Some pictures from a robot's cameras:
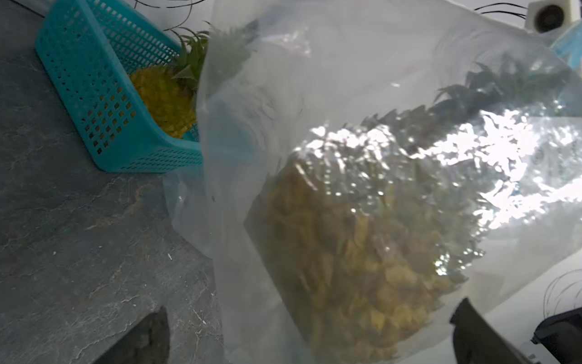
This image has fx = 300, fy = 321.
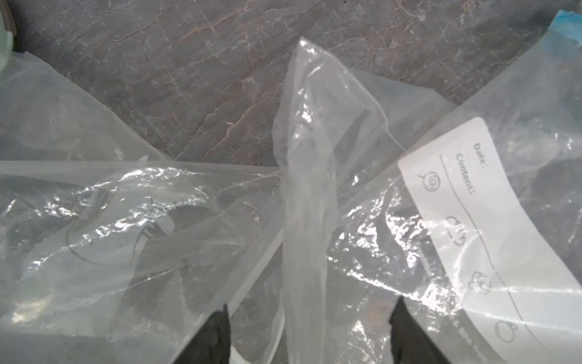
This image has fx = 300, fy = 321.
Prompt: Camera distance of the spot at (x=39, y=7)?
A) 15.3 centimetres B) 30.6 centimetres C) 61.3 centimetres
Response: B

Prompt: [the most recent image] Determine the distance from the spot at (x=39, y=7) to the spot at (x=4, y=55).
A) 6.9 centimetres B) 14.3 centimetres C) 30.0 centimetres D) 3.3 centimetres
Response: A

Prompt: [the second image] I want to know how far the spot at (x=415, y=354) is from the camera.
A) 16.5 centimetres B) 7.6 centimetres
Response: B

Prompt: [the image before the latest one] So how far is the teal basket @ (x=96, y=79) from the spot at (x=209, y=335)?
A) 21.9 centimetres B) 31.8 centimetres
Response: B

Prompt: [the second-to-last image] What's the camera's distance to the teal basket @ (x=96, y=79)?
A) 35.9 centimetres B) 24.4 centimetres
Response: A

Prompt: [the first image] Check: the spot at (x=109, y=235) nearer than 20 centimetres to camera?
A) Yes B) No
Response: B

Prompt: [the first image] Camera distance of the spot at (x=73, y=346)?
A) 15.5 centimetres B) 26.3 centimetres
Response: B

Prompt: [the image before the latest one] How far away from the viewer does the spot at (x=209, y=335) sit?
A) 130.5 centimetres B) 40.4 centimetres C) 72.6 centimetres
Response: B

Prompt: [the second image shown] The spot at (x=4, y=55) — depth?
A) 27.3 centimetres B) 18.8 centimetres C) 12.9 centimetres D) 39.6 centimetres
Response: A

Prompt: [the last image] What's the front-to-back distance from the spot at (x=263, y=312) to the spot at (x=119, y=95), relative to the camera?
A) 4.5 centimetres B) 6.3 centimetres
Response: A

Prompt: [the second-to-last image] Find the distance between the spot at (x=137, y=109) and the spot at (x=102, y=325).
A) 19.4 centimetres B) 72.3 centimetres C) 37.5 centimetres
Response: A

